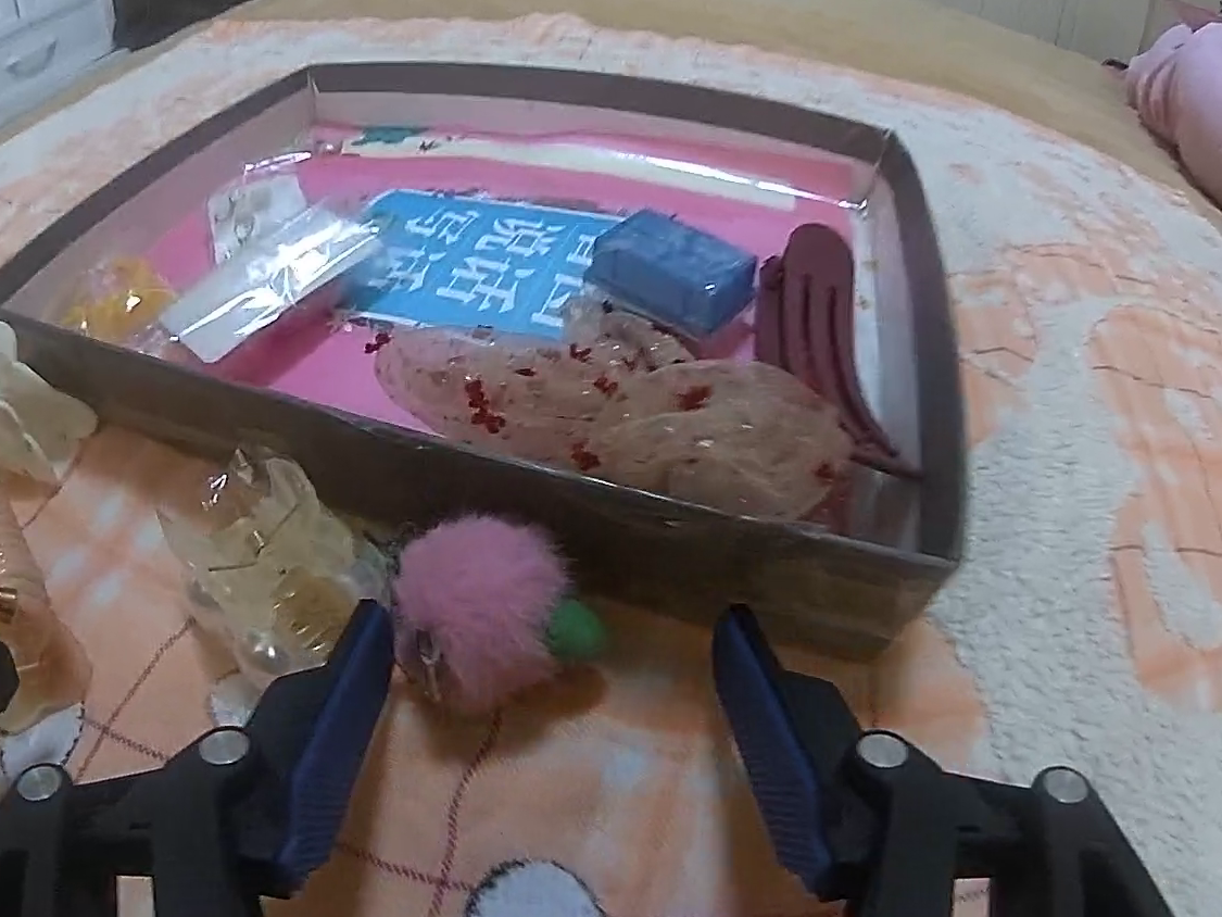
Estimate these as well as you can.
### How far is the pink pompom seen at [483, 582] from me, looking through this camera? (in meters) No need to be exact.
about 0.11 meters

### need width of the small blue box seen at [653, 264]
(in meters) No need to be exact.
about 0.05 meters

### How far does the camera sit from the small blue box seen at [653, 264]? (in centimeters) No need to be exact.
about 18 centimeters

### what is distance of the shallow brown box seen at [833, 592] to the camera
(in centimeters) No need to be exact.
about 11 centimeters

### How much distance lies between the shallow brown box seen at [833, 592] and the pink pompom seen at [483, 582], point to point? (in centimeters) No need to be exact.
about 6 centimeters

